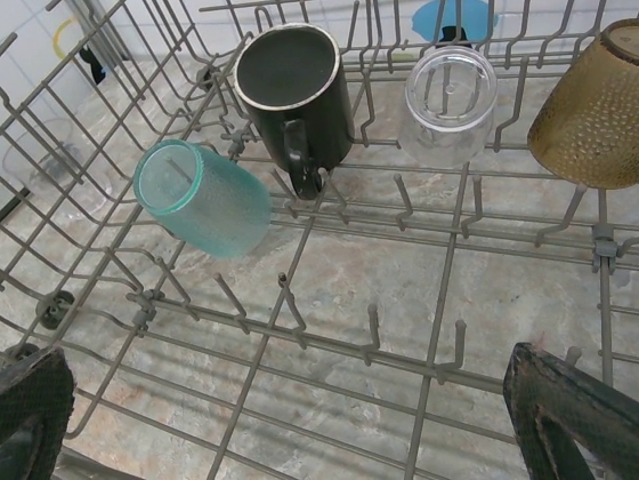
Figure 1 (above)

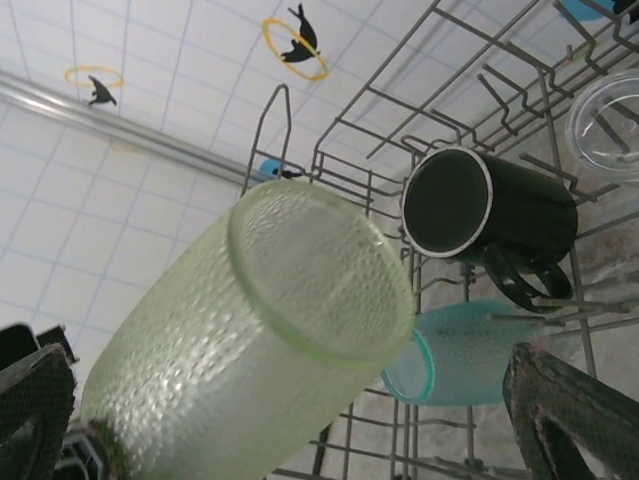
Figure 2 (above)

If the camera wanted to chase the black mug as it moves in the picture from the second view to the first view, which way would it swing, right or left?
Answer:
left
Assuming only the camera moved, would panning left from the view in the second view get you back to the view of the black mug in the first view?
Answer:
no
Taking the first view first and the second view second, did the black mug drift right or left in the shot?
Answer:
right
